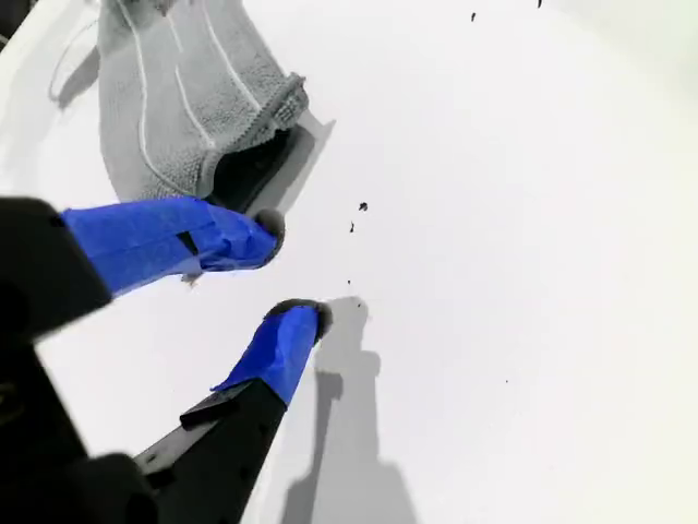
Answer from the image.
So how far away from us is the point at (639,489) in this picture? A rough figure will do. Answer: 11 cm
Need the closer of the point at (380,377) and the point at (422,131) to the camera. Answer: The point at (380,377)
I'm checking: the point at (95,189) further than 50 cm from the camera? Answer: No
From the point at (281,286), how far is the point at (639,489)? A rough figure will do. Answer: 13 cm
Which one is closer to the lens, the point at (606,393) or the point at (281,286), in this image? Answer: The point at (606,393)
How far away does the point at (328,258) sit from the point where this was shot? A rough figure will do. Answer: 18 cm
